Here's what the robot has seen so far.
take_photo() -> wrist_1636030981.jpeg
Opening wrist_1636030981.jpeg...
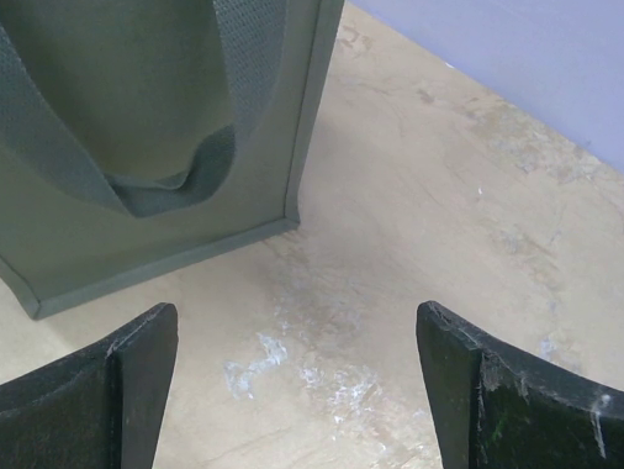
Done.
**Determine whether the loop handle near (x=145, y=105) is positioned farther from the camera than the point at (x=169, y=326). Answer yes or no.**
yes

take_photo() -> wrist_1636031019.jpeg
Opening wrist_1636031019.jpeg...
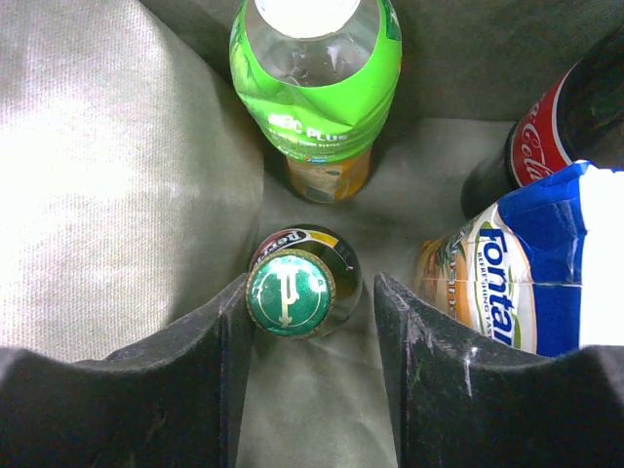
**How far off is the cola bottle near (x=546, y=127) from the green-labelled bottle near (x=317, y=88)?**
roughly 9.7 centimetres

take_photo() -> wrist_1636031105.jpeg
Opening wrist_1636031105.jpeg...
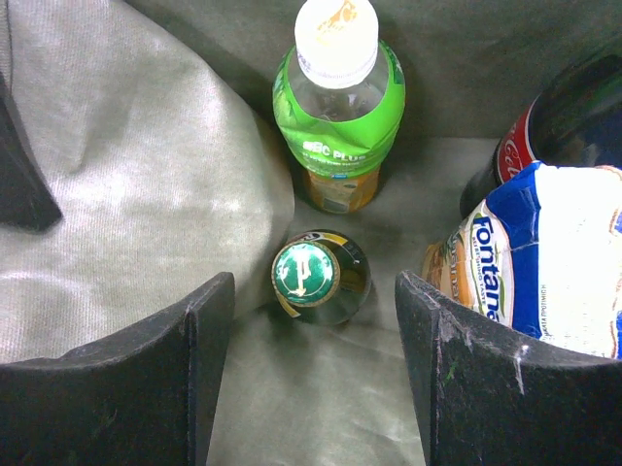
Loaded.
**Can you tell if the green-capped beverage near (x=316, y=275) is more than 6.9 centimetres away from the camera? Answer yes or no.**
yes

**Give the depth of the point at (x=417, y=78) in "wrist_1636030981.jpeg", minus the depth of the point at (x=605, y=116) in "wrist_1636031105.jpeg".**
43.9 centimetres

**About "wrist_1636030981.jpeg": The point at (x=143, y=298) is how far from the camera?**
roughly 41.4 centimetres

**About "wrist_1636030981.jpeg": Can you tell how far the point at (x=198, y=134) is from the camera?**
roughly 29.4 centimetres

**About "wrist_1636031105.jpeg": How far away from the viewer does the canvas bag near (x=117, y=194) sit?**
roughly 15.9 centimetres

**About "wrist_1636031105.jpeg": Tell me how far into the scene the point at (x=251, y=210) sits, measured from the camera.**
roughly 20.6 centimetres

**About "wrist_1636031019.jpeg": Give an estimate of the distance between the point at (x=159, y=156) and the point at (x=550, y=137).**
roughly 15.4 centimetres

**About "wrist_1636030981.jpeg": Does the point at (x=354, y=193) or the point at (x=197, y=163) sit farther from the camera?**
the point at (x=354, y=193)

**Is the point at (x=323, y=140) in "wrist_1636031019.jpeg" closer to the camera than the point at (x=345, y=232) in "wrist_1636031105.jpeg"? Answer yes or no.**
yes

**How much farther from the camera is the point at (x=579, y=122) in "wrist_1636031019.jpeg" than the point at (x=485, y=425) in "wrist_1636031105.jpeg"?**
6.6 centimetres

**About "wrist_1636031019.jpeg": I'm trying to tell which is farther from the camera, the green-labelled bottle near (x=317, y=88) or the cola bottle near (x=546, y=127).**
the cola bottle

